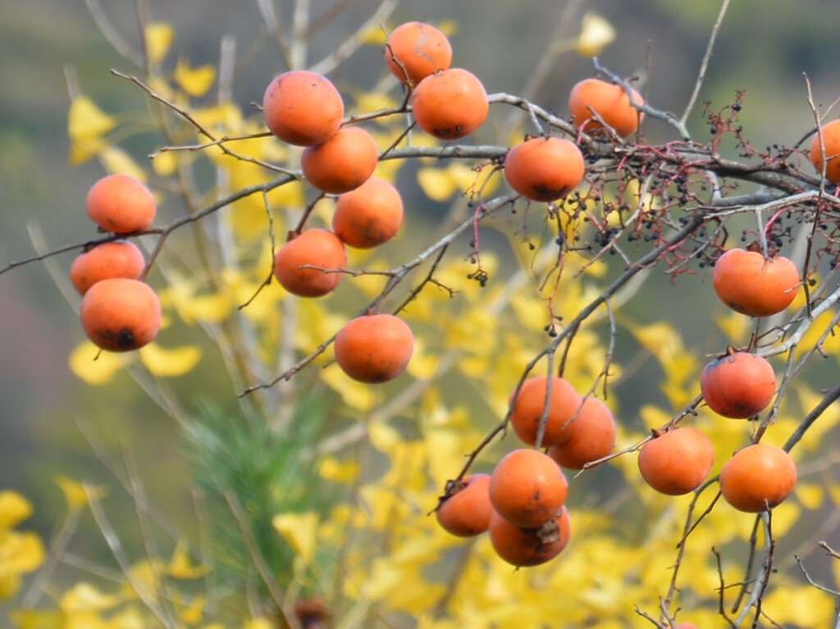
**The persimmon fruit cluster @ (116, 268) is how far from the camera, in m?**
Around 1.284 m

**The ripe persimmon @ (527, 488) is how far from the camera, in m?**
Around 1.179 m

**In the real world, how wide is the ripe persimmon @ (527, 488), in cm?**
Around 6.2 cm

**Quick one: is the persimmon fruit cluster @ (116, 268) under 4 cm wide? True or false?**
False

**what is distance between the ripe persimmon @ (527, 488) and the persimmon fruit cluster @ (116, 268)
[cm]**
Around 40.3 cm

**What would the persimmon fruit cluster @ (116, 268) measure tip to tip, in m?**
Around 0.151 m

